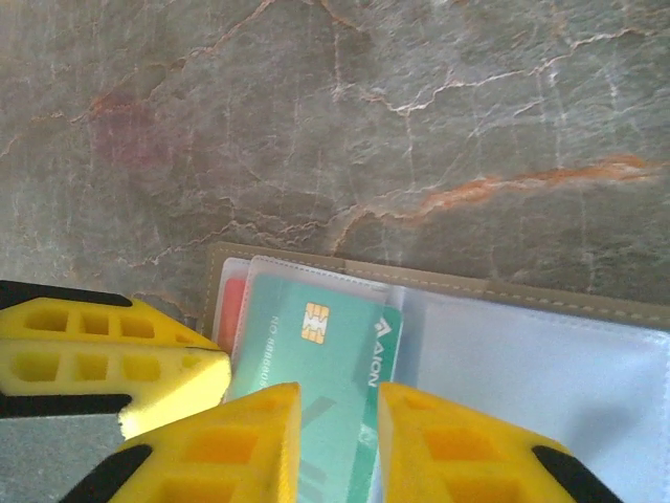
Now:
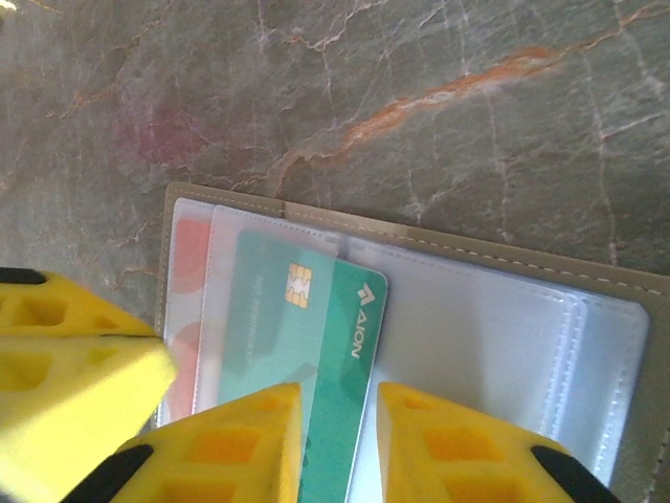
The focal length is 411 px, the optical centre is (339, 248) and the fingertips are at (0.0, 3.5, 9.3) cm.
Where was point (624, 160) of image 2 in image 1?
out of view
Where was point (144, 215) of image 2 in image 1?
[169, 239]
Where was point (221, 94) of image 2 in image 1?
[281, 135]
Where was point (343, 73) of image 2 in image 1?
[427, 142]
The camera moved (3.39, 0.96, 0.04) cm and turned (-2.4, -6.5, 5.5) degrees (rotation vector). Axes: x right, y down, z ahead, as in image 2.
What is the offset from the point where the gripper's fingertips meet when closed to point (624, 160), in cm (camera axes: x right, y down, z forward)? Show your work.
Match in image 1: out of view, so can't triangulate
Depth by eye ≈ 7.4 cm
Right of the camera = (x − centre x) × depth / focal length = (624 − 339) × 7.4 / 411 = 5.1 cm
Down from the camera = (y − centre y) × depth / focal length = (160 − 248) × 7.4 / 411 = -1.6 cm
From the fingertips = (right, down, depth) − fingertips = (5.1, -1.6, 7.4) − (0.0, 3.5, 9.3) = (5.1, -5.1, -1.9) cm
Is that point where the fingertips would close? no
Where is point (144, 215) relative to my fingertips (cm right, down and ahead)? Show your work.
Match in image 1: (169, 239)
Lens distortion: small
Corrected for the turn = (169, 239) rotated by (2.4, 6.5, -5.5) degrees = (220, 236)
Shift in x = 220 − 144 = 76 px
Pixels from centre = 220 − 339 = -119 px
Depth = (focal length × move right − pixels from centre × move ahead) / shift = (411 × 3.39 − (-119) × 0.04) / 76 = (1393.29 − (-4.76)) / 76 = 1398.05 / 76 = 18.4 cm
Right of the camera = (x − centre x) × depth / focal length = (144 − 339) × 18.4 / 411 = -8.7 cm
Down from the camera = (y − centre y) × depth / focal length = (215 − 248) × 18.4 / 411 = -1.5 cm
From the fingertips = (right, down, depth) − fingertips = (-8.7, -1.5, 18.4) − (0.0, 3.5, 9.3) = (-8.7, -5.0, 9.1) cm
Is that point where the fingertips would close? no
